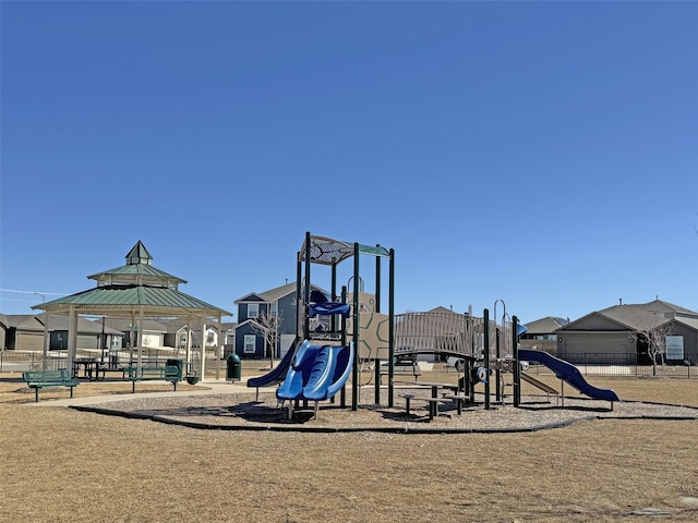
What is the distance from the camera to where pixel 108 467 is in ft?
26.5

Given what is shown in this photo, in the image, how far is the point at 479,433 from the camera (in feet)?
38.1

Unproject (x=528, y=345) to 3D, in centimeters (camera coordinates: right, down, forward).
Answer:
(1636, 771, 6188)

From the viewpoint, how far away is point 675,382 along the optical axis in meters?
30.3

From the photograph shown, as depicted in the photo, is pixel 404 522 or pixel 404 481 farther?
pixel 404 481

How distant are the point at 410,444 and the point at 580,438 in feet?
9.79

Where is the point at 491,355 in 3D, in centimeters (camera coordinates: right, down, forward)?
(357, 237, 1705)

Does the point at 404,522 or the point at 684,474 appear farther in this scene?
the point at 684,474

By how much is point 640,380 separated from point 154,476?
97.9 ft

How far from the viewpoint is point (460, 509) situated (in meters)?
6.30

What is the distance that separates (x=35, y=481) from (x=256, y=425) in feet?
16.3

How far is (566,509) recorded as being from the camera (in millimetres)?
6324

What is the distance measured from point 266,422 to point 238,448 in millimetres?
3386

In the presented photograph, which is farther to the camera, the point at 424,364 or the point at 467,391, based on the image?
the point at 424,364

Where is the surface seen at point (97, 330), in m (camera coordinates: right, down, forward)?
(-24.38, 6.72, 65.81)

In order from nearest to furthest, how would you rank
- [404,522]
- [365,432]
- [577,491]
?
[404,522], [577,491], [365,432]

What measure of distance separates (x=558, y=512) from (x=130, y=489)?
13.8 feet

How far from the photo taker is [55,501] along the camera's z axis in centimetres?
642

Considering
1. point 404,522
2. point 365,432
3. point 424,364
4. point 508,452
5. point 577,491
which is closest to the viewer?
point 404,522

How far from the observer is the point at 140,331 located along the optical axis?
23328 millimetres

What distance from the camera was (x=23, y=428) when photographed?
1141cm

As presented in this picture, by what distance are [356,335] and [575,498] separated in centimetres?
843

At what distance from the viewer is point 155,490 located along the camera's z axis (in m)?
6.89
